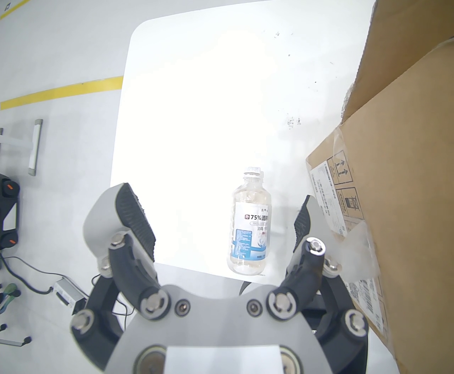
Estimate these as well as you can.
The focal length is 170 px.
Edge to edge, how wide is the white label located at (x=251, y=217)?
(1) 255 millimetres (2) 55 millimetres (3) 118 millimetres
=> 2
please estimate depth for the white label located at (x=251, y=217)
(1) 183 millimetres (2) 268 millimetres (3) 85 millimetres (4) 125 millimetres
=> 2
Find the depth of the box.
(1) 114 millimetres (2) 475 millimetres (3) 184 millimetres (4) 296 millimetres
=> 1
how far is the white label located at (x=251, y=217) from the box located at (x=383, y=169) in real life
(1) 83 millimetres (2) 18 millimetres (3) 39 millimetres (4) 179 millimetres
=> 4
Let me know the length of the white label located at (x=251, y=217).
(1) 89 millimetres (2) 39 millimetres (3) 59 millimetres
=> 1
